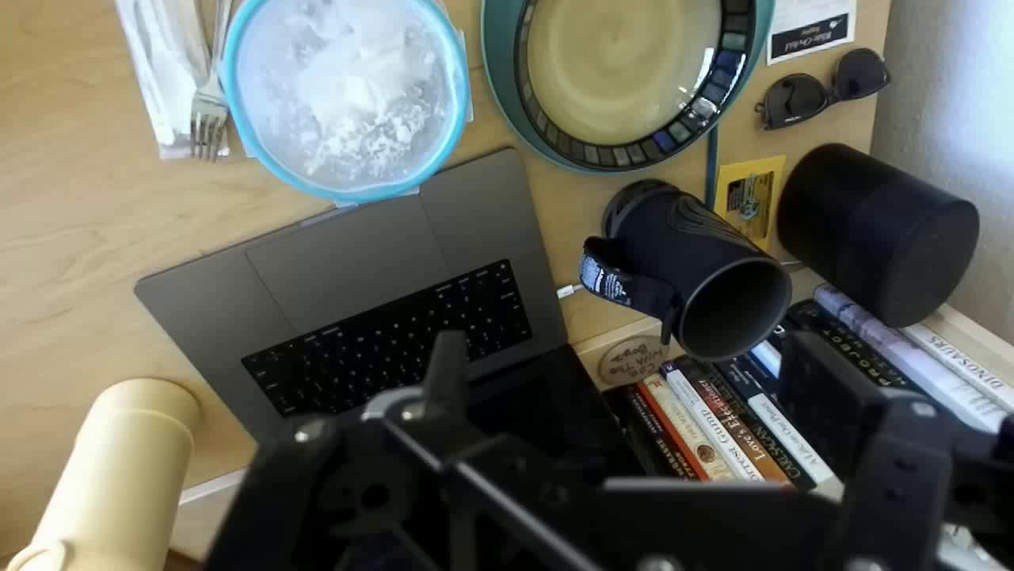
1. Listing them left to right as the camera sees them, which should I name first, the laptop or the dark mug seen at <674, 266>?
The laptop.
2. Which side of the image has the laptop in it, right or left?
Left.
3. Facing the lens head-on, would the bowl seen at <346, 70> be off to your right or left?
Right.
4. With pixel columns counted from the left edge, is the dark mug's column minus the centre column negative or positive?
Positive.
